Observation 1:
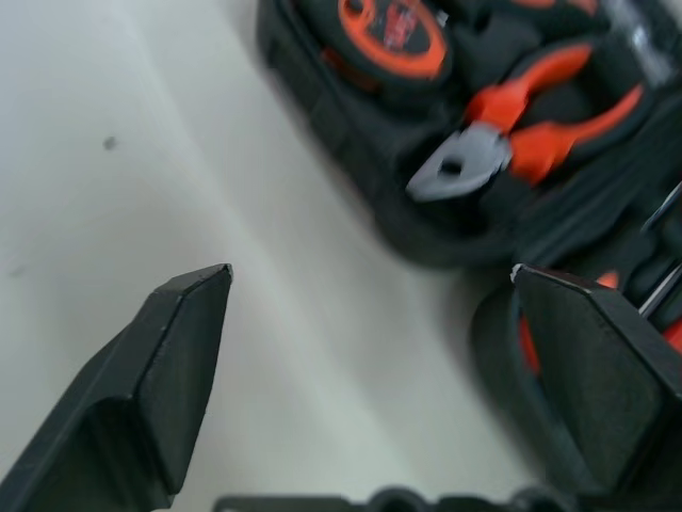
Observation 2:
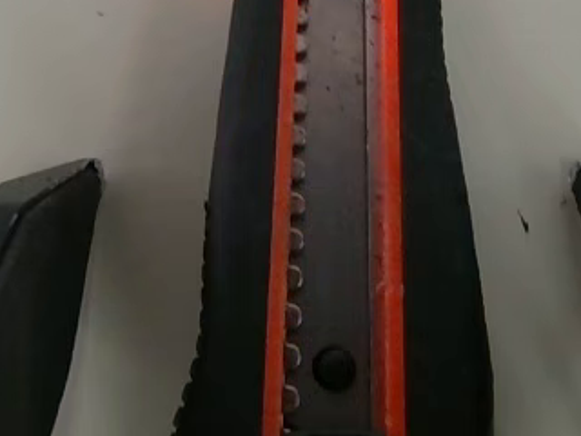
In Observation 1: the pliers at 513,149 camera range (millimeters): 158
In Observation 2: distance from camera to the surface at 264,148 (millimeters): 83
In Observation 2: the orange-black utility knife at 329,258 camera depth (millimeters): 85
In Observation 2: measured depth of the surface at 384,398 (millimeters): 77
